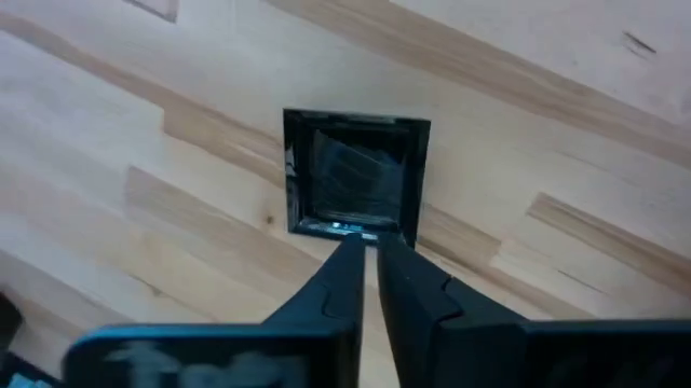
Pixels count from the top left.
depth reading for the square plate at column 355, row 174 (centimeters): 16.7
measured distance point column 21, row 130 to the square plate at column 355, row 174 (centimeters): 22.5
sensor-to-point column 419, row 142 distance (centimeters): 14.9
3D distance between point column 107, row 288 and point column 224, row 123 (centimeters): 18.0
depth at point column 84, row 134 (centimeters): 21.1
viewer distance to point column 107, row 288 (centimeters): 26.4
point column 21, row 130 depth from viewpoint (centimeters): 22.6
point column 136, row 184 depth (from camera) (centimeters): 21.4
